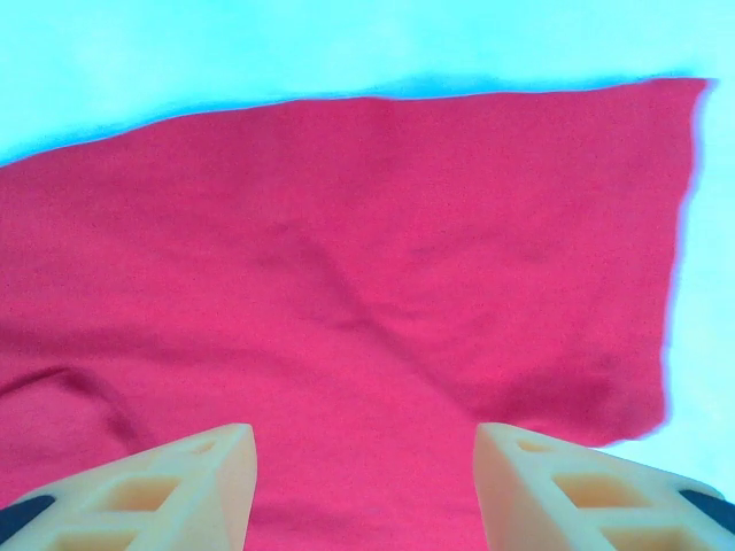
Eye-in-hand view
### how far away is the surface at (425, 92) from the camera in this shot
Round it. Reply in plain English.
The range from the camera to the surface at (425, 92) is 17 cm.

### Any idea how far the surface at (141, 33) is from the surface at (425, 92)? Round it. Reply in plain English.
The distance separating the surface at (141, 33) and the surface at (425, 92) is roughly 10 cm.

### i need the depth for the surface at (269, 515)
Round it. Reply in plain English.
The image puts the surface at (269, 515) at a depth of 19 cm.

